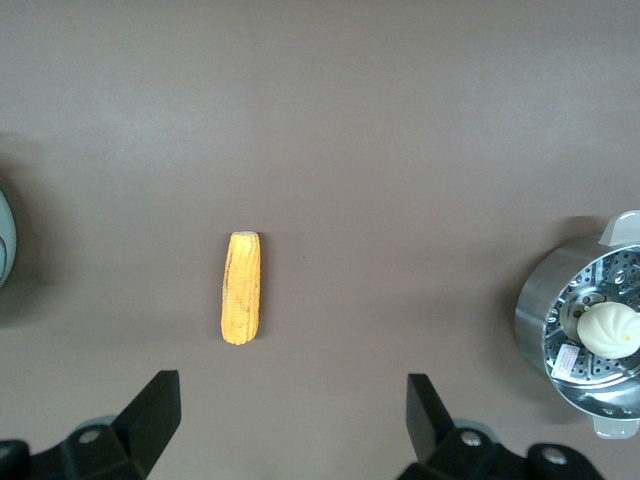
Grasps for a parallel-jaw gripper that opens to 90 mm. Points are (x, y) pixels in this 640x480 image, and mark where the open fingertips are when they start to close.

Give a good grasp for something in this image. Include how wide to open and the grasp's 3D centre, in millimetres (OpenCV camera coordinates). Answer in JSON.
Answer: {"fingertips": [[220, 283], [267, 288]], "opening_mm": 67, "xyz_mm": [-110, 62, 543]}

